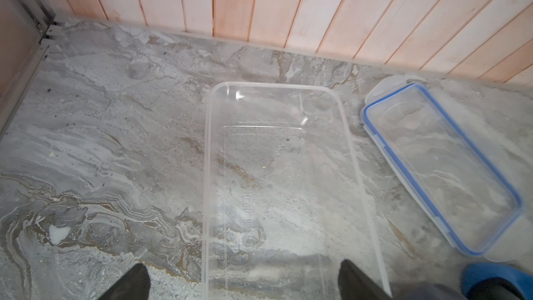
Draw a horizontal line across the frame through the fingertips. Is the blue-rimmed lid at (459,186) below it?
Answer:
No.
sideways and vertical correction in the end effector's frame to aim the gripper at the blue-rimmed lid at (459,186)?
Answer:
Move 31.9 centimeters right and 8.7 centimeters down.
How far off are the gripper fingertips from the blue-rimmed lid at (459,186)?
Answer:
Something like 38.1 centimeters.
